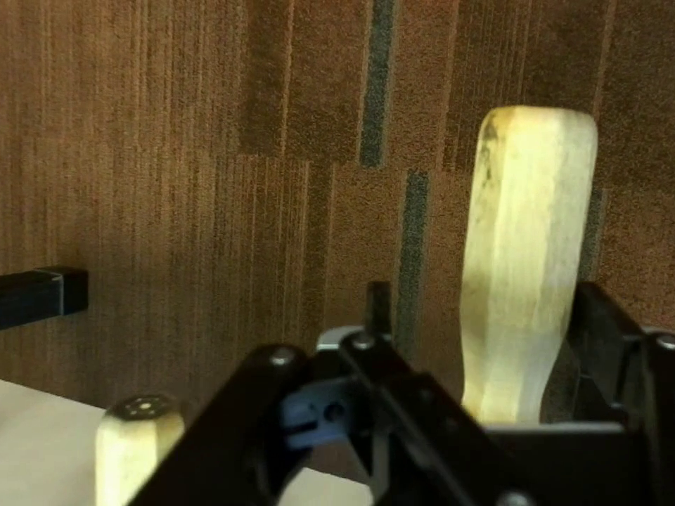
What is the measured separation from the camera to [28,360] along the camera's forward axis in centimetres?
155.4

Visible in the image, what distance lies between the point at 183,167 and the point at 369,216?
48.0 cm

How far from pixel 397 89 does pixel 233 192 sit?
44.2cm

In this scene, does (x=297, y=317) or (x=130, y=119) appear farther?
(x=130, y=119)

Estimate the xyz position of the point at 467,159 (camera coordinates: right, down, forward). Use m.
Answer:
(0.251, -0.181, 0.975)

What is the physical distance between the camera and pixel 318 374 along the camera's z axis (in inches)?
4.71

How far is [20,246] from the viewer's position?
4.939ft

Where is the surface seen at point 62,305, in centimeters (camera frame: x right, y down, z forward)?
(-69.7, 13.4, 138.9)

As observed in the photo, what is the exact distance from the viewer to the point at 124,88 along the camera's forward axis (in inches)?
50.76

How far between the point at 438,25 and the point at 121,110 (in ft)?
2.60

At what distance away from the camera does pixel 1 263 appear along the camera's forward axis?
1548 millimetres

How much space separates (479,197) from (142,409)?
0.17m

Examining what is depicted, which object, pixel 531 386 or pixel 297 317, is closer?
pixel 531 386

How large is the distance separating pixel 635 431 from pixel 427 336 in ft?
3.20

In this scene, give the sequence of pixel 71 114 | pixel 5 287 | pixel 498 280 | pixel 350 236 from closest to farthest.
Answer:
pixel 498 280
pixel 350 236
pixel 5 287
pixel 71 114

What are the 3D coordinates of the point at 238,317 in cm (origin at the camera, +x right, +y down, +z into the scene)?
(-23.0, 15.2, 124.2)

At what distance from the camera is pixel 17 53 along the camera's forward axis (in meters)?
1.41

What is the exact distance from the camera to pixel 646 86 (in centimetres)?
83.3

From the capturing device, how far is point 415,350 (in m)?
1.06

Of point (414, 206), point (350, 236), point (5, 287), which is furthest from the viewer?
point (5, 287)

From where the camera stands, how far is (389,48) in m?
1.01

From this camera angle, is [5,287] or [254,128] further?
[5,287]

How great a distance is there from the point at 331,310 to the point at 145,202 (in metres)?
0.55
